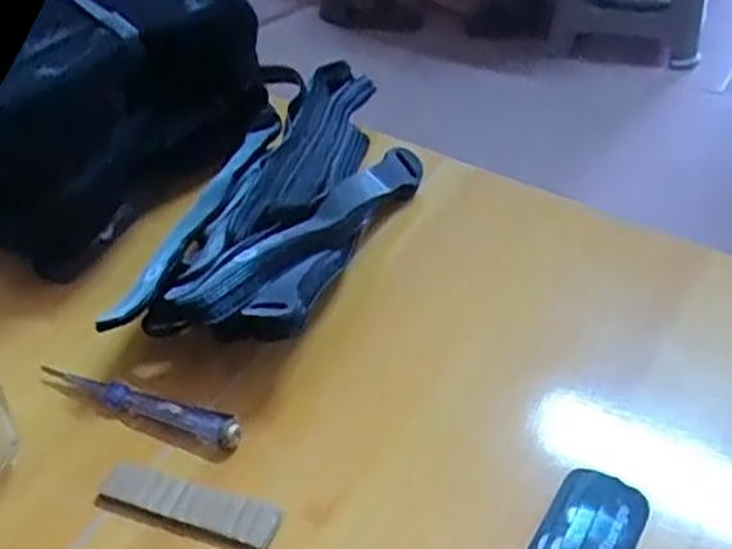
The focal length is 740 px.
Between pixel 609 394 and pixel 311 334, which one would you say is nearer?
pixel 311 334

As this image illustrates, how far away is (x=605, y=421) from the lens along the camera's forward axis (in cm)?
50.2

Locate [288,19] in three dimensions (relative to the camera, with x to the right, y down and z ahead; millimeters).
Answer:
(-131, -431, 1251)

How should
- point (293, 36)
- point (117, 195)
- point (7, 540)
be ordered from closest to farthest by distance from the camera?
point (7, 540), point (117, 195), point (293, 36)

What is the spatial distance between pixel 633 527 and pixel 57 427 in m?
0.282

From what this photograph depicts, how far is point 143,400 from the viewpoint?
0.376m

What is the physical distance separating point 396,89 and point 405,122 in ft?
0.280

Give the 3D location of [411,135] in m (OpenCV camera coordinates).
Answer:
(0.089, -0.272, 1.445)

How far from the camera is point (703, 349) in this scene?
45.0 cm

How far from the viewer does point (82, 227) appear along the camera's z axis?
45.8 cm

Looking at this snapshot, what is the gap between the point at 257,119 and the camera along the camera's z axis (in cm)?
50.2

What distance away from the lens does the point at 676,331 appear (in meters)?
0.452

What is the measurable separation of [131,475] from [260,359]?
3.38 inches

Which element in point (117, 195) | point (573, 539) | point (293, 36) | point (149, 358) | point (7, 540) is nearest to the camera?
point (573, 539)

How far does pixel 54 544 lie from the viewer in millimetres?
359

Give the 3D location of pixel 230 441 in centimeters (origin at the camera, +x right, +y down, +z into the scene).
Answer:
(-6.5, 8.1, 35.8)

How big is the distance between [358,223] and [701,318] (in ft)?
0.704

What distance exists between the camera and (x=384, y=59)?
1.207 metres

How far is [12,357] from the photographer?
15.98 inches

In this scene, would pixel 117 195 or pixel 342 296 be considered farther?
pixel 117 195

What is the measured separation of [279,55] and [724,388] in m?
1.021

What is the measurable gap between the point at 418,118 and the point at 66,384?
1074 millimetres

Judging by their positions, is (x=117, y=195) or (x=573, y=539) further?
(x=117, y=195)
